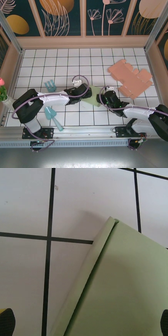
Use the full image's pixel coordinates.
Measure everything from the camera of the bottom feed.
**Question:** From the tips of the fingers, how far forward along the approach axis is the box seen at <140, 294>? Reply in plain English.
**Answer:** The approach-axis offset between the TCP and the box seen at <140, 294> is 2.0cm.

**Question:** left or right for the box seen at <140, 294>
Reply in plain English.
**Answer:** The lateral correction needed for the box seen at <140, 294> is to the right.

